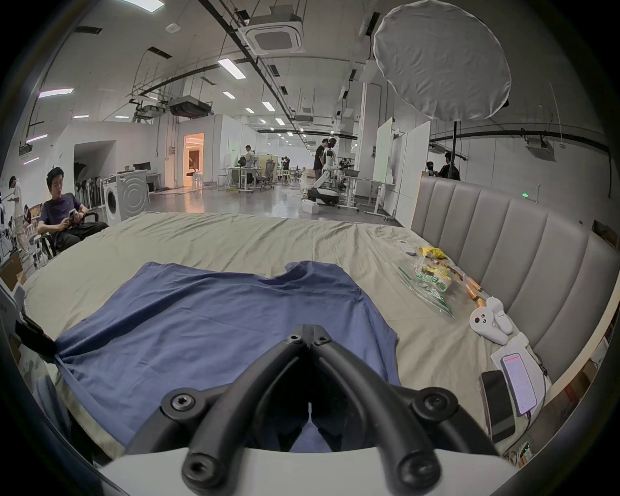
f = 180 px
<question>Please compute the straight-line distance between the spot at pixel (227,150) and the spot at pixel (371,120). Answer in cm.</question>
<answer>537 centimeters</answer>
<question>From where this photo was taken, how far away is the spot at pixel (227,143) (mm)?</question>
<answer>The depth is 5972 millimeters.</answer>
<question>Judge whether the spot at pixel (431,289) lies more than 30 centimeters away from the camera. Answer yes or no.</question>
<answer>yes</answer>
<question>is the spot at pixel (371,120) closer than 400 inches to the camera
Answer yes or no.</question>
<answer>yes</answer>
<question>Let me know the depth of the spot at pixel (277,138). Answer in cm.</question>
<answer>The depth is 640 centimeters.</answer>
